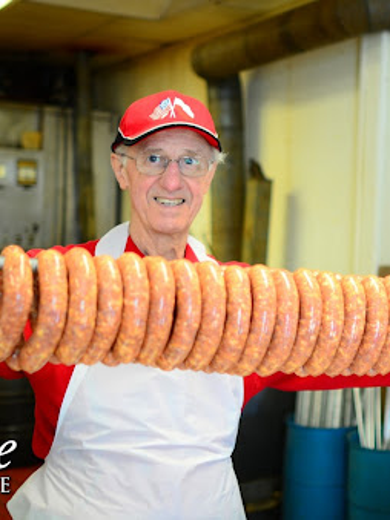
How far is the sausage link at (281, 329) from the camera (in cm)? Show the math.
Endpoints: (284, 269), (272, 375)
True size: about 20.7 cm
Apparent size = sqrt((284 - 272)^2 + (375 - 269)^2) = 107 px
Focal length: about 760 px
Depth = focal length * true size / apparent size = 760 * 20.7 / 107 = 147.0 cm
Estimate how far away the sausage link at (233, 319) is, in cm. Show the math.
Endpoints: (239, 265), (226, 373)
True size: about 20.7 cm
Apparent size = sqrt((239 - 226)^2 + (373 - 265)^2) = 109 px
Depth = focal length * true size / apparent size = 760 * 20.7 / 109 = 144.3 cm
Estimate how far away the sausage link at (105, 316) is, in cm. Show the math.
Endpoints: (109, 256), (99, 362)
True size: about 19.0 cm
Apparent size = sqrt((109 - 99)^2 + (362 - 256)^2) = 106 px
Depth = focal length * true size / apparent size = 760 * 19.0 / 106 = 136.2 cm
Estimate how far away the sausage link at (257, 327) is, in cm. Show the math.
Endpoints: (262, 265), (252, 373)
True size: about 20.9 cm
Apparent size = sqrt((262 - 252)^2 + (373 - 265)^2) = 108 px
Depth = focal length * true size / apparent size = 760 * 20.9 / 108 = 147.1 cm
